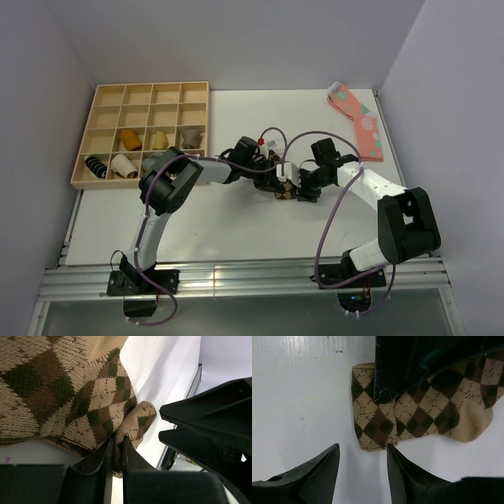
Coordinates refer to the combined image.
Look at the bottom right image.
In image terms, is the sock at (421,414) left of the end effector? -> no
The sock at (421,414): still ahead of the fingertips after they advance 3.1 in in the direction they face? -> no
